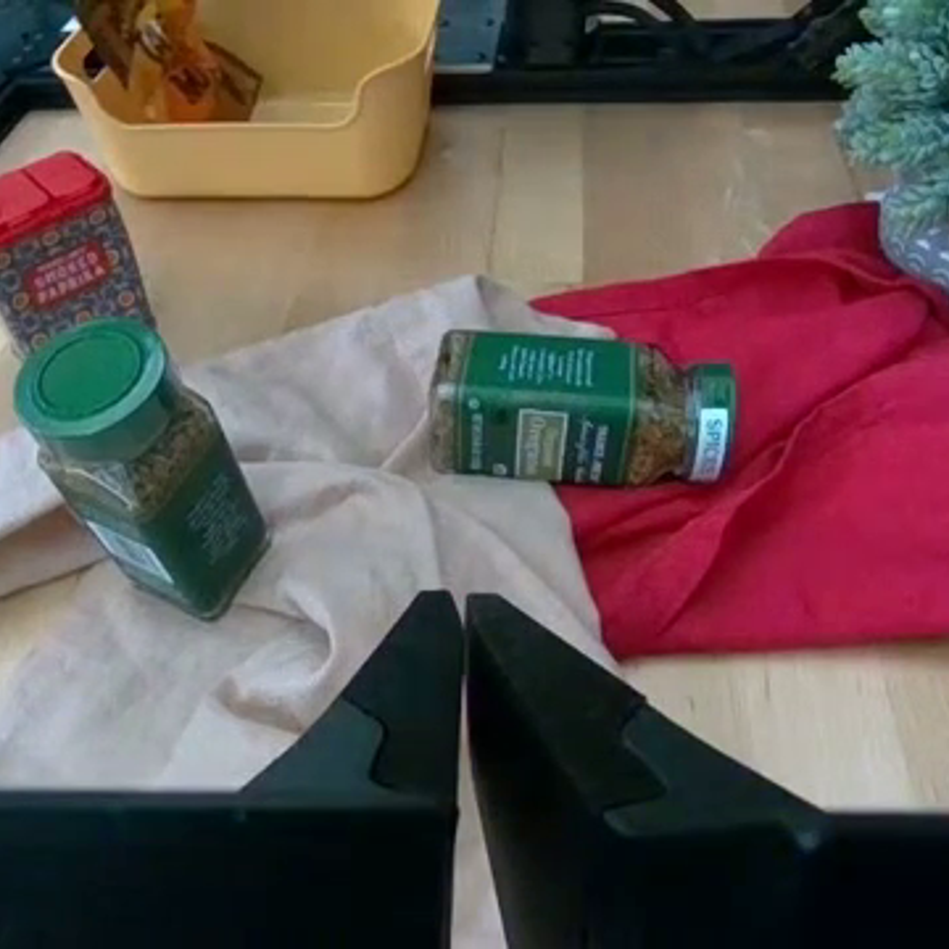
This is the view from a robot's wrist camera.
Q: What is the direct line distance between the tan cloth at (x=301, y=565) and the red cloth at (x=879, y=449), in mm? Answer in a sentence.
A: The estimated distance from the red cloth at (x=879, y=449) to the tan cloth at (x=301, y=565) is 203 millimetres.
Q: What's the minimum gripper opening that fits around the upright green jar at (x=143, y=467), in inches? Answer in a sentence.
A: The real-world width of the upright green jar at (x=143, y=467) is close to 2.1 inches.
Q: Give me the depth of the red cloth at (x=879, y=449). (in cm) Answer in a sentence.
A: The red cloth at (x=879, y=449) is at a depth of 29.3 centimetres.
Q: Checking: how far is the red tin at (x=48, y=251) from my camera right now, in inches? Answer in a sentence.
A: The estimated depth of the red tin at (x=48, y=251) from the camera is 14.6 inches.
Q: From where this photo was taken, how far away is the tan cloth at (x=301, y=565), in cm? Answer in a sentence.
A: The tan cloth at (x=301, y=565) sits 27.7 centimetres from the camera.
